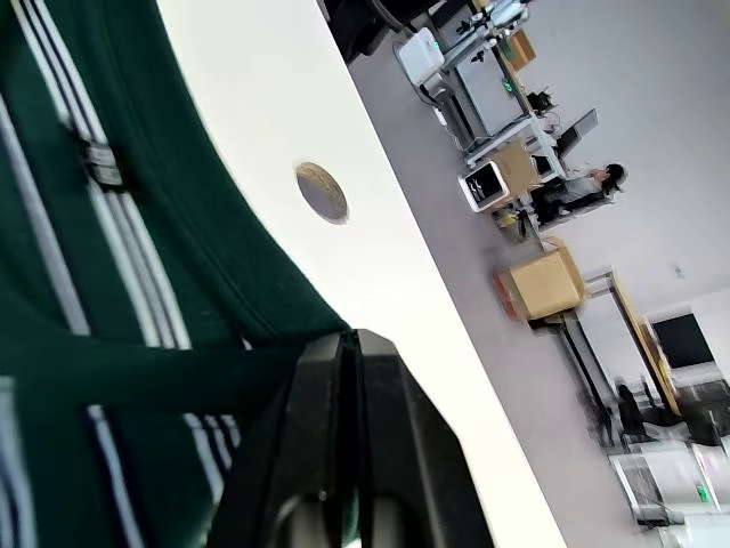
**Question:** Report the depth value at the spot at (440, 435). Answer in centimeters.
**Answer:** Around 6.2 centimeters.

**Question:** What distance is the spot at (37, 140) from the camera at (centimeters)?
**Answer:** It's roughly 11.9 centimeters from the lens.

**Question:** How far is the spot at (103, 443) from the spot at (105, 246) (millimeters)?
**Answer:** Roughly 64 millimeters.

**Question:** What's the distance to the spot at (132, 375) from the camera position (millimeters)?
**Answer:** It's about 109 millimeters away.

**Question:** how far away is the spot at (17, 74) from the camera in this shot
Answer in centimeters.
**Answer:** It's roughly 12.1 centimeters from the lens.

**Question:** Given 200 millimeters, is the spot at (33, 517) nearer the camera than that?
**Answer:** Yes.

